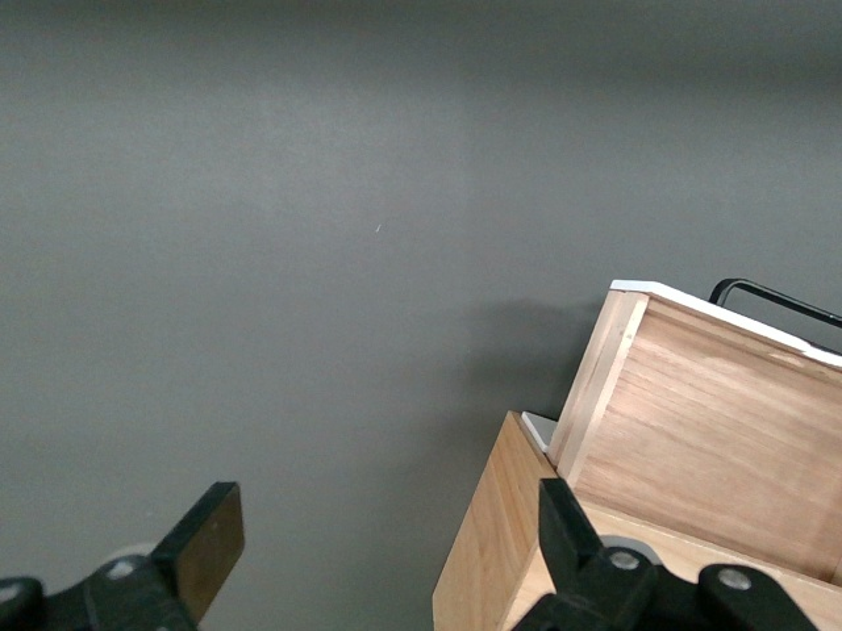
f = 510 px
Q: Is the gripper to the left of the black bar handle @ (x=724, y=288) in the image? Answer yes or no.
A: yes
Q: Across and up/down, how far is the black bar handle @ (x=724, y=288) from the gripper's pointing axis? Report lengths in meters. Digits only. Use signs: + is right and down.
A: 0.266, -0.066
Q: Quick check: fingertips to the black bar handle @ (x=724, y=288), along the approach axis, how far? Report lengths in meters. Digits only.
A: 0.277
